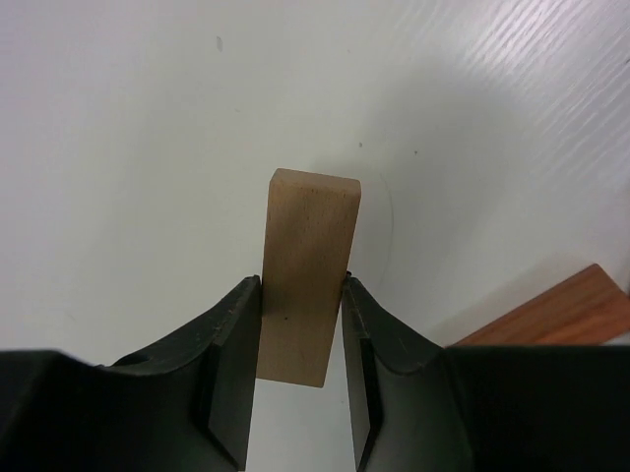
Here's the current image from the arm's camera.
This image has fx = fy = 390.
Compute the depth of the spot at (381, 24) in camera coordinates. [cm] 15.7 centimeters
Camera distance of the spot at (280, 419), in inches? 9.8 inches
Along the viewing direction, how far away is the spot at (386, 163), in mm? 174 millimeters
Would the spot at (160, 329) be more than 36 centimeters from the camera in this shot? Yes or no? no
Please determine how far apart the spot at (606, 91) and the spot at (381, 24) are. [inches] 3.5 inches
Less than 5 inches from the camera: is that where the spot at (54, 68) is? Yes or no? no
